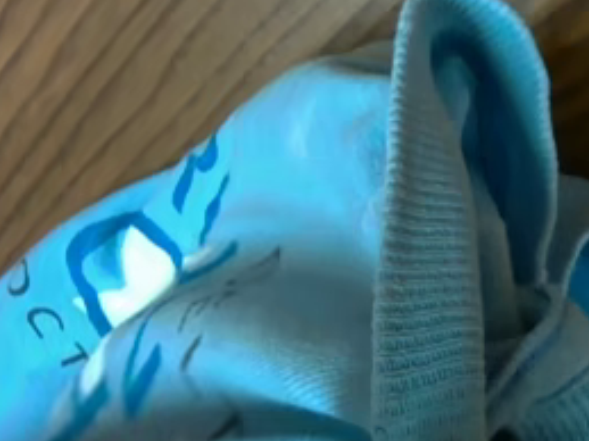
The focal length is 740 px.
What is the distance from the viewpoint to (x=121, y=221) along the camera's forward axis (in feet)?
0.86

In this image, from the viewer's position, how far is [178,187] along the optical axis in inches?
9.59

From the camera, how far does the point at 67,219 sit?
0.29m

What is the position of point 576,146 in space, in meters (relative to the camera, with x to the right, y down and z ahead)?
(0.075, -0.020, 0.188)

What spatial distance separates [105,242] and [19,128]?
50 mm

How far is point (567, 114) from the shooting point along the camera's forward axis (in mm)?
185

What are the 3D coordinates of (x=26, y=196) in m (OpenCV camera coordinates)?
(-0.094, -0.009, 0.292)

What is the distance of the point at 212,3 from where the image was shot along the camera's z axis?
0.22 m

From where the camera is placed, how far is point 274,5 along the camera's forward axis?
0.692 ft

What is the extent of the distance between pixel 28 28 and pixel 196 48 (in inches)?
2.39

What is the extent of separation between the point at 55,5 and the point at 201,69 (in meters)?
0.05

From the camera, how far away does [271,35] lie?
0.707 feet

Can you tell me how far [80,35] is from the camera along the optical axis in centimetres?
24.6

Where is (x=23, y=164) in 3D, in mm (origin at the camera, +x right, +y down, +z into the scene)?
(-92, -20, 284)

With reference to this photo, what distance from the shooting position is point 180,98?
24.0 centimetres
